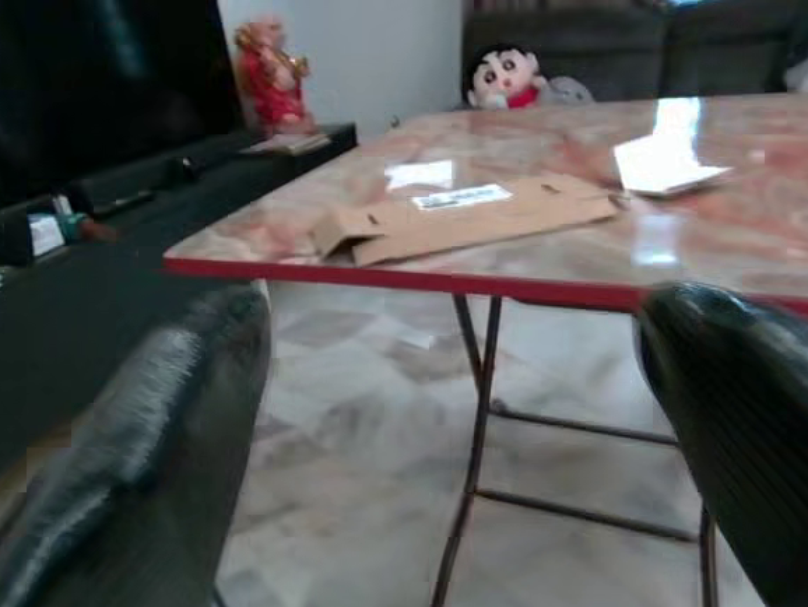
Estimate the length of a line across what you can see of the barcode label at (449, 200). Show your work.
Real size ≈ 10.0 cm
Endpoints: (416, 206), (506, 191)
Apparent size = √((506 − 416)² + (206 − 191)²) = 91 px
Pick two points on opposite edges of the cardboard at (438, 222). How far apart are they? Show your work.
Real size ≈ 30.0 cm
Endpoints: (315, 243), (608, 195)
Apparent size = √((608 − 315)² + (243 − 195)²) = 297 px
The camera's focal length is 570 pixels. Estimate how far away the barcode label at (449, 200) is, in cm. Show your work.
Depth = focal length × real size / apparent size = 570 × 10.0 / 91 = 62.6 cm
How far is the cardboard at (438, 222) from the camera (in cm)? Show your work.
Depth = focal length × real size / apparent size = 570 × 30.0 / 297 = 57.6 cm
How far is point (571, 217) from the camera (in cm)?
53.3
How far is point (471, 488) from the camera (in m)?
0.993
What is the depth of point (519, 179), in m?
0.642
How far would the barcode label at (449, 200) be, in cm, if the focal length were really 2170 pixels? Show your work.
Depth = focal length × real size / apparent size = 2170 × 10.0 / 91 = 238.5 cm
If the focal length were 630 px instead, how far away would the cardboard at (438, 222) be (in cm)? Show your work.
Depth = focal length × real size / apparent size = 630 × 30.0 / 297 = 63.6 cm
